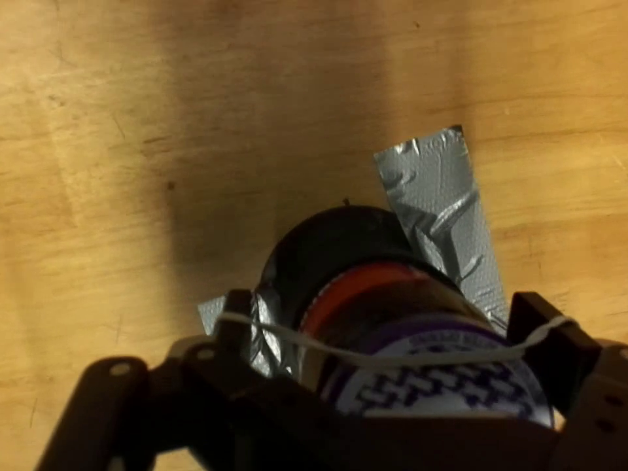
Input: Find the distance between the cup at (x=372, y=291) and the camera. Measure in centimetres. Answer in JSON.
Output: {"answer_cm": 17.8}
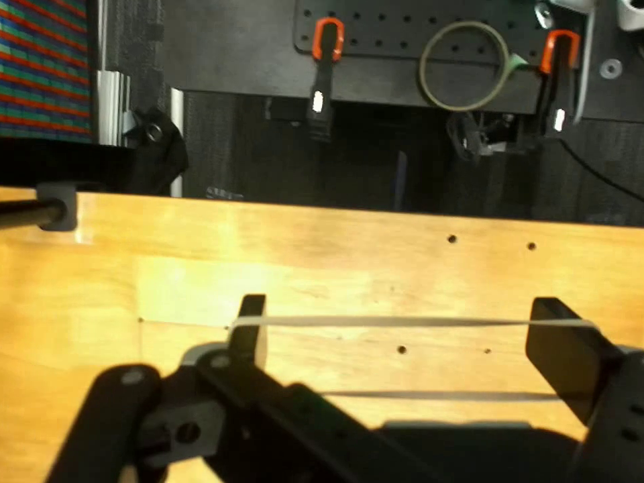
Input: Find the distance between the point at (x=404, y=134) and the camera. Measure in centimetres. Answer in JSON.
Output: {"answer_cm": 142.5}
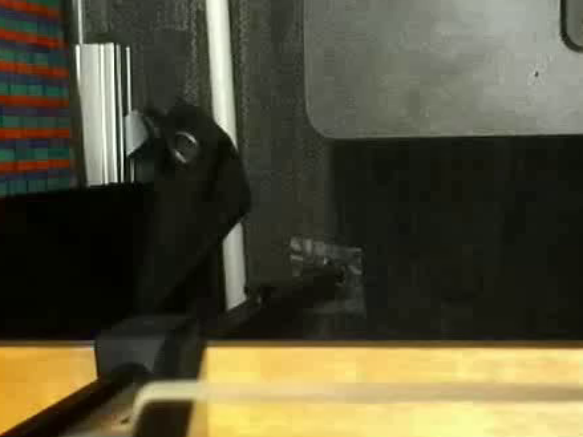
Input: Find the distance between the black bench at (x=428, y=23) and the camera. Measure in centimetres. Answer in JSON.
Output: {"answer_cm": 55.7}
